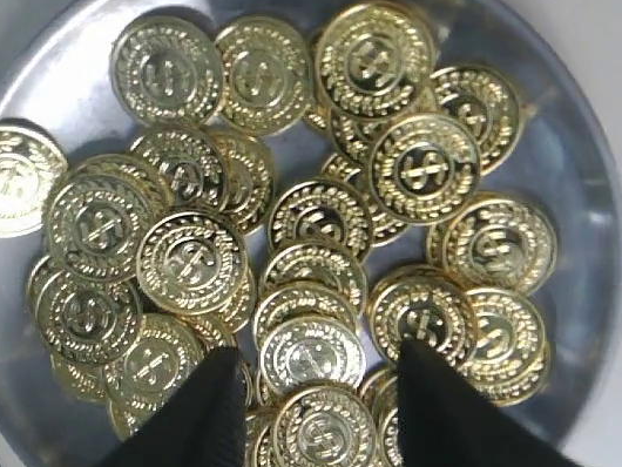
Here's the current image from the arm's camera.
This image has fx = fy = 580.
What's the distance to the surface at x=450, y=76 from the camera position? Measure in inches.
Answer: 6.7 in.
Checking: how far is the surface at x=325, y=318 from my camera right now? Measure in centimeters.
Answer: 18.4 cm.
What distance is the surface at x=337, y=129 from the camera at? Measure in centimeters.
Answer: 17.9 cm.
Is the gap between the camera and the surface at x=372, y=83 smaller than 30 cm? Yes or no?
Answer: Yes.
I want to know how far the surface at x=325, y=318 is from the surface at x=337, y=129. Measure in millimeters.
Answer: 60 mm.
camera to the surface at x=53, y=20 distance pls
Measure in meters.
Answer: 0.177 m.
